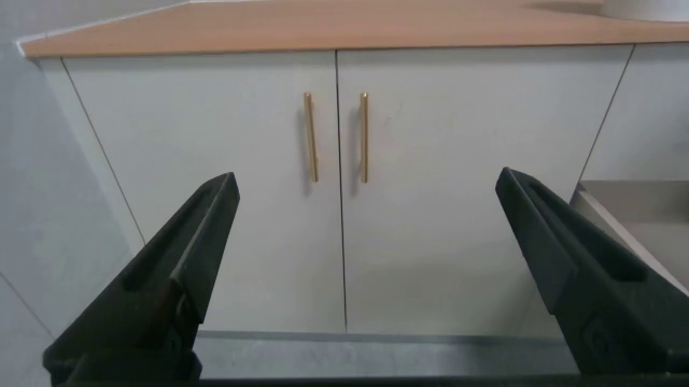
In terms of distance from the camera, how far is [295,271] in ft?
2.420

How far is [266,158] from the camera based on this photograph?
58.3 centimetres

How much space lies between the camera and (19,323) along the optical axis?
50.2 centimetres

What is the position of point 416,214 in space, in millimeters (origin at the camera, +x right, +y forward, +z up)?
(132, 640, -31)

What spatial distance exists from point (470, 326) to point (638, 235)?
38.4 centimetres

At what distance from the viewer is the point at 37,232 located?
1.711ft

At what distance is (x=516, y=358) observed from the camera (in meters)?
0.896

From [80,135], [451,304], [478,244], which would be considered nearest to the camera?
[80,135]

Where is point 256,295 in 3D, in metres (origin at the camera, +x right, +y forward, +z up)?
(-0.193, 0.785, -0.218)

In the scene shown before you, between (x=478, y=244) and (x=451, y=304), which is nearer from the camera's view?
(x=478, y=244)

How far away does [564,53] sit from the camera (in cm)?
46.9

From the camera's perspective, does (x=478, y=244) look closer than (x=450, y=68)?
No

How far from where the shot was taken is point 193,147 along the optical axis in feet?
1.891

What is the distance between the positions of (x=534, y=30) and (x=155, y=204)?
2.195ft

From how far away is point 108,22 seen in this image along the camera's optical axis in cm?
64.4

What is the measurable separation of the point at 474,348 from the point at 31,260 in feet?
3.115

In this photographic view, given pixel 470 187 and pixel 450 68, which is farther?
pixel 470 187

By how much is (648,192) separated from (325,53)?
591 millimetres

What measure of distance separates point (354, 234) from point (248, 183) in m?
0.219

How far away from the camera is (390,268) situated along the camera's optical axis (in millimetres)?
721

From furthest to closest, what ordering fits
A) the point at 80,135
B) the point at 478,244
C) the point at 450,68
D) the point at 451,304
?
1. the point at 451,304
2. the point at 478,244
3. the point at 80,135
4. the point at 450,68

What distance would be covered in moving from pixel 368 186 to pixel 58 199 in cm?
50.0

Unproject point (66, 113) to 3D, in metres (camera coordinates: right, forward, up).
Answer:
(-0.441, 0.555, 0.134)
